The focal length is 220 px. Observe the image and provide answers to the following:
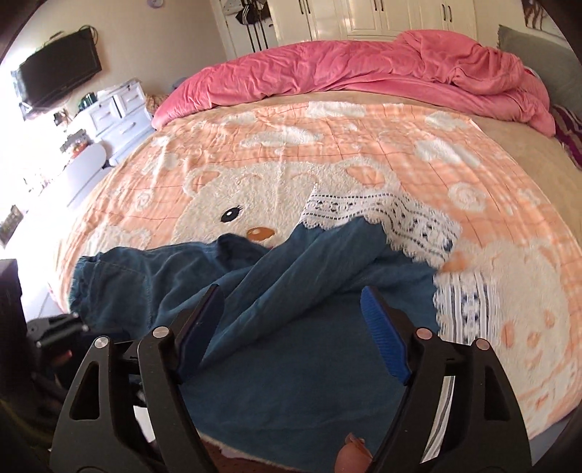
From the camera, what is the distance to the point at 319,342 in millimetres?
164

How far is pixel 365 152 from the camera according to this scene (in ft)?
1.144

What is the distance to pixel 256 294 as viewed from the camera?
0.619 feet

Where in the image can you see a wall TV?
(58, 73)

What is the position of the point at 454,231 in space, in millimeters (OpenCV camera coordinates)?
(168, -1, 185)

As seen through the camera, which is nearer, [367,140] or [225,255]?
[225,255]

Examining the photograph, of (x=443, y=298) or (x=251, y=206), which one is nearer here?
(x=443, y=298)

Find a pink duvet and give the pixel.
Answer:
(364,73)

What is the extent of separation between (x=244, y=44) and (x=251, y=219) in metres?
3.505

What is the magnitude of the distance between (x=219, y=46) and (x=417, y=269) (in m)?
3.690

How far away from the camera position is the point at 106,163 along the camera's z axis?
3.430ft

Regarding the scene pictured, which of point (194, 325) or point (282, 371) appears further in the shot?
point (282, 371)

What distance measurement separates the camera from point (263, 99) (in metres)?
0.713

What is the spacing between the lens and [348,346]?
6.24 inches

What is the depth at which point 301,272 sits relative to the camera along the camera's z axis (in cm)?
18.5

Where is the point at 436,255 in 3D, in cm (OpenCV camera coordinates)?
(14.1, 2.3, 18.3)

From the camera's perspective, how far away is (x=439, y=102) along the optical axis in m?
0.491

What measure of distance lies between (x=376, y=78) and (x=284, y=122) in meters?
0.390

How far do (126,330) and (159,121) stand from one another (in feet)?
3.320
